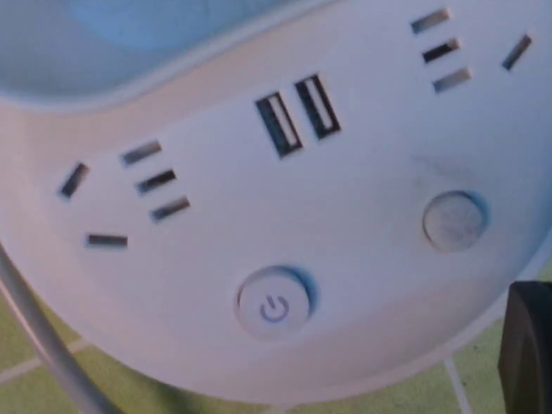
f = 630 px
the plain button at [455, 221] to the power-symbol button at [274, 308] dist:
0.04 metres
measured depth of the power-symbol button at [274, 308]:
0.14 metres
